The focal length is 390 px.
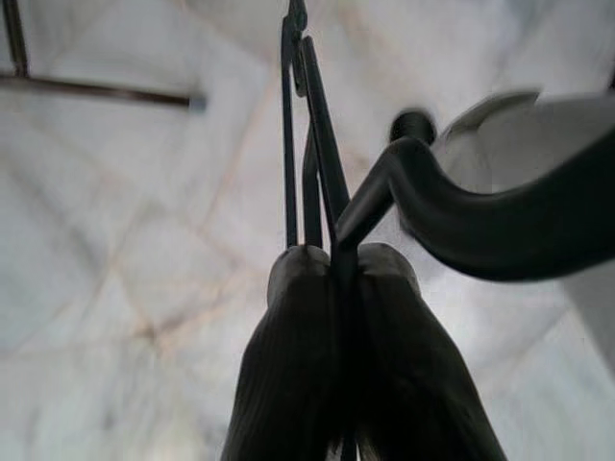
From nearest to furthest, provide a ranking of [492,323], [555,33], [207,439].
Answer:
[555,33]
[492,323]
[207,439]

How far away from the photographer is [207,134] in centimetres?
61.3

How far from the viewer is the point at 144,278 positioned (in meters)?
0.68

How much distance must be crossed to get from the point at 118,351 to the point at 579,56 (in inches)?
35.06

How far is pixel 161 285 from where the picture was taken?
2.226ft

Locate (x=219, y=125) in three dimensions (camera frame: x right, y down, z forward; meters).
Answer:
(-0.144, -0.165, 0.607)

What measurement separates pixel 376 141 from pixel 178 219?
0.35 m

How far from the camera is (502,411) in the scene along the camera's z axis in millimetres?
652

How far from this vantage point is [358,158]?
0.59m

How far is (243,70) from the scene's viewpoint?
58.5 centimetres

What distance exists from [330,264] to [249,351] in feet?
0.08

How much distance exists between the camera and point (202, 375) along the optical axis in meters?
0.70

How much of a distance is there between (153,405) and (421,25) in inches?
31.39

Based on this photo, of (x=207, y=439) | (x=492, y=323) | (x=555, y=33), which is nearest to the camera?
(x=555, y=33)

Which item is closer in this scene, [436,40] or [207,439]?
[436,40]

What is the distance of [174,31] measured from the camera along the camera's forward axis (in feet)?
1.92

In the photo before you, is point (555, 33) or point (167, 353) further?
point (167, 353)

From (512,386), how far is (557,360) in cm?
8.2

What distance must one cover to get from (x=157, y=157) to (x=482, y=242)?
64.5 cm

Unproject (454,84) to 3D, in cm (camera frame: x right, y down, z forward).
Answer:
(20.6, -21.3, 56.0)

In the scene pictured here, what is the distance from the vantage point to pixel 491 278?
0.06m

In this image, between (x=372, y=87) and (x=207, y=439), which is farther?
(x=207, y=439)

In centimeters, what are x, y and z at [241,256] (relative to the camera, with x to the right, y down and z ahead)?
(-11.7, 4.4, 65.0)
